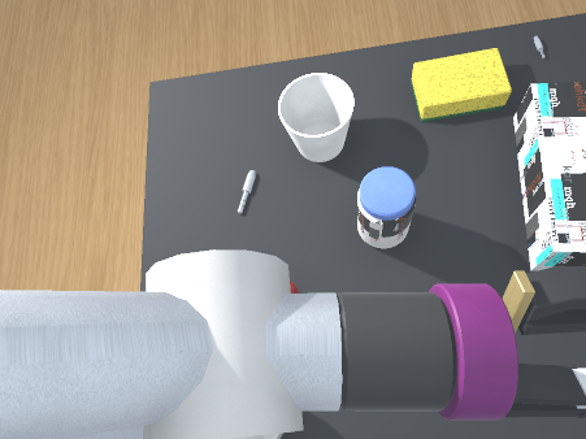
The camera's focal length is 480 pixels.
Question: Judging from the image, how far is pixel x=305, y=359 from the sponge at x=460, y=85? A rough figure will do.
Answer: Approx. 18 in

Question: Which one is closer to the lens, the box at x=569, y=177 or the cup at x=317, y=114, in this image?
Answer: The box

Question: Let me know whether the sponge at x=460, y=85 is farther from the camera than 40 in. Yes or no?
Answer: No

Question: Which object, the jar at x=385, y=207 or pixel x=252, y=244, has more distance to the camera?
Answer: Pixel x=252, y=244

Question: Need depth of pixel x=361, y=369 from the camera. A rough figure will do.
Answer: Approx. 10 in

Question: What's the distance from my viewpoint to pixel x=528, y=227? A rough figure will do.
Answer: Approx. 22 in

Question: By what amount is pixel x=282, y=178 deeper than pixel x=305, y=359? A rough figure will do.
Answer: Approx. 15 in

